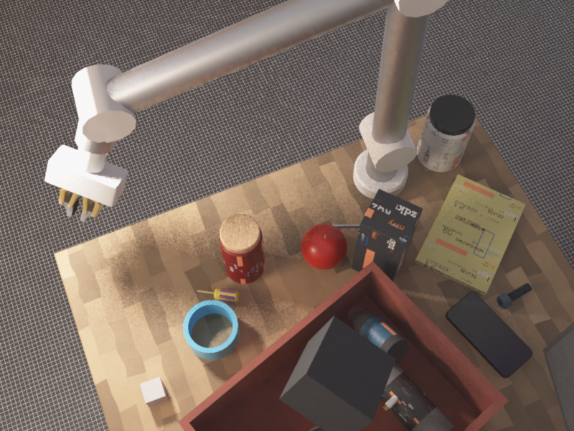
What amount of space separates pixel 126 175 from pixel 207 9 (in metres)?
1.706

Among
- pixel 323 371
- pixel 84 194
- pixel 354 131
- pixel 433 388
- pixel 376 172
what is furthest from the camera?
pixel 354 131

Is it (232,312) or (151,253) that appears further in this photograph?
(151,253)

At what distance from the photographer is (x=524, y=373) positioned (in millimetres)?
1270

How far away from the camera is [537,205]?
2379mm

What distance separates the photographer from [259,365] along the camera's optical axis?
3.825 ft

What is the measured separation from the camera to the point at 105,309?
132.4 cm

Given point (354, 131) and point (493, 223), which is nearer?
point (493, 223)

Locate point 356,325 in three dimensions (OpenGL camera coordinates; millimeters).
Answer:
(116, -182, -1240)

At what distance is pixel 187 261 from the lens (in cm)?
136.3

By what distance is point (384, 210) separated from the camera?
1.192 m

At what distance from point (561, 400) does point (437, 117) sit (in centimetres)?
51.5

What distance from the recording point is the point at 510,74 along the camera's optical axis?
260.1 cm

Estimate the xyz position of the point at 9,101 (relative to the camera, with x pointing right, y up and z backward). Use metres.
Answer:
(-0.951, 0.390, -2.562)

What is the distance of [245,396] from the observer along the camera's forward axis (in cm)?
125.3

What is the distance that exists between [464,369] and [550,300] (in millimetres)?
266

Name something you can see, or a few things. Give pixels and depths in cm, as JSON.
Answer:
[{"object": "phone", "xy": [488, 335], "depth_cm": 129.1}, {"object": "jar", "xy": [242, 248], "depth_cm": 120.9}]

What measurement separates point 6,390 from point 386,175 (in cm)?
136.6
